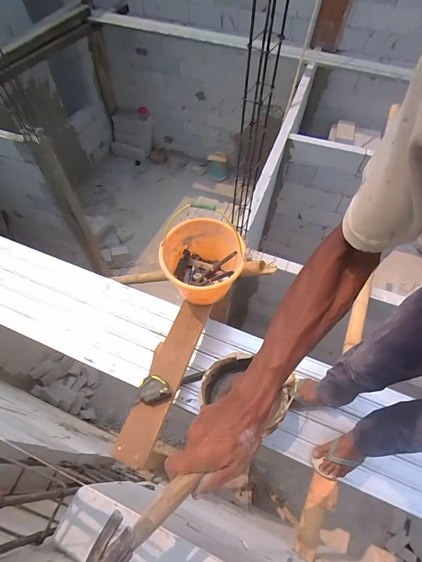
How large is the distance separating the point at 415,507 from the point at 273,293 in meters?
1.171

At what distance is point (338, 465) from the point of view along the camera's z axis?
101.7 centimetres

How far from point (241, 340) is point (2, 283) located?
3.968ft

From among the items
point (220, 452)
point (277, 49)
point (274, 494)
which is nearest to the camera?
point (220, 452)

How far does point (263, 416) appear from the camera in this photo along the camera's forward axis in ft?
1.228

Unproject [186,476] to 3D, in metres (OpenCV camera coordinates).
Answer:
(-0.030, 0.239, 0.361)

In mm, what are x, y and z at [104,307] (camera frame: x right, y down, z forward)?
(-486, 120, 1352)

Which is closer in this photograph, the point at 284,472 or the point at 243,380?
the point at 243,380

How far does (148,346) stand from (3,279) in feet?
2.799

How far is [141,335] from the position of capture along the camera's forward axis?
1.291 m

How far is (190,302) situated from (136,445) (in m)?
0.494

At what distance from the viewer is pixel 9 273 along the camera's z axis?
1512 millimetres

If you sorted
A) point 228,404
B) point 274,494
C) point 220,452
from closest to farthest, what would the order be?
point 220,452
point 228,404
point 274,494

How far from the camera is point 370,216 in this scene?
30.9 cm

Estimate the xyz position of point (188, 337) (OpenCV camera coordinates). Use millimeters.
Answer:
(-81, 203, 1068)

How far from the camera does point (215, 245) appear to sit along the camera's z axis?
45.40 inches

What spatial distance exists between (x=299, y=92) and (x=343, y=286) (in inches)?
98.62

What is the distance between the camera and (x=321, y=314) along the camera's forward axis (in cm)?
38.2

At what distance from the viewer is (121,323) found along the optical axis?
131.7 cm

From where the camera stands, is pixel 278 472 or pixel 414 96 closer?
pixel 414 96

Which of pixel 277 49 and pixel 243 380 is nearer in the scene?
pixel 243 380

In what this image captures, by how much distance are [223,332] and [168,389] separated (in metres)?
0.424

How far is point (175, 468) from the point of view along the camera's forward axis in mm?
364
